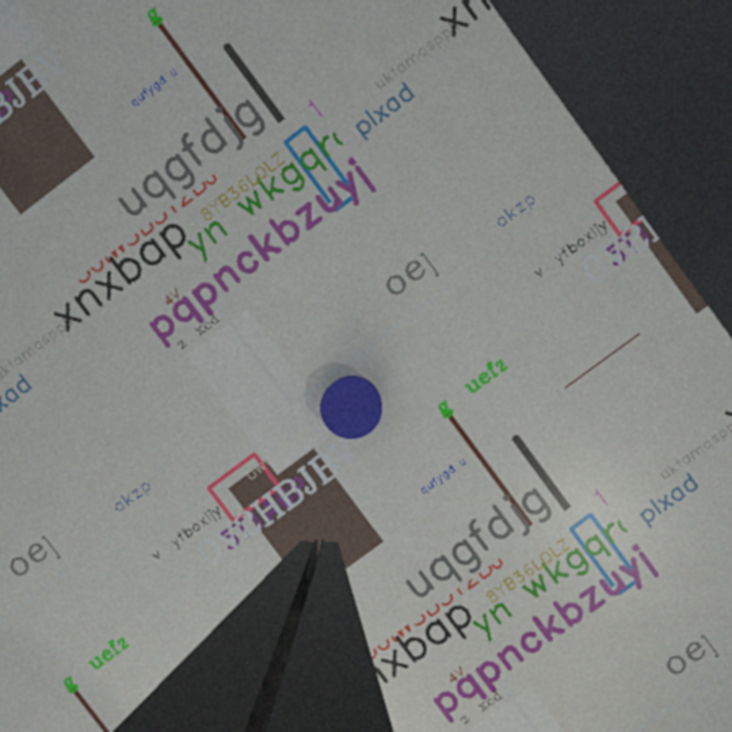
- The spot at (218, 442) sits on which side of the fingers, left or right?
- Left, no doubt.
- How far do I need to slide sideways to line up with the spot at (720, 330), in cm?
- It comes to 27.2 centimetres right.
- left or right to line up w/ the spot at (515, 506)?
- My answer: right.
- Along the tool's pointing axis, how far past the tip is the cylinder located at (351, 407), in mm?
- It's 254 millimetres.
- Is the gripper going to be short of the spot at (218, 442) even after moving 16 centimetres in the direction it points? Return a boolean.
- True
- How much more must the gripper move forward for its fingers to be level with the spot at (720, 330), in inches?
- The spot at (720, 330): 10.9 inches.
